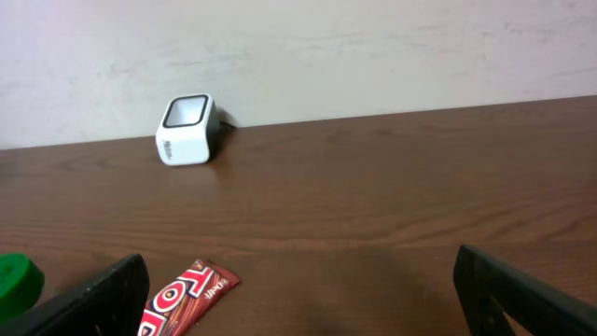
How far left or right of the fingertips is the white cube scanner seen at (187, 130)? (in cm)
17.4 cm left
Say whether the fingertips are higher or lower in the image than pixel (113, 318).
higher
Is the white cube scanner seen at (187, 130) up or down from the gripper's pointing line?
down
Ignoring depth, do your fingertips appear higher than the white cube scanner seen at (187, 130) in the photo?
no
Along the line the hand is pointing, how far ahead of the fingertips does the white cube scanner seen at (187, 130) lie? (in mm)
385 mm
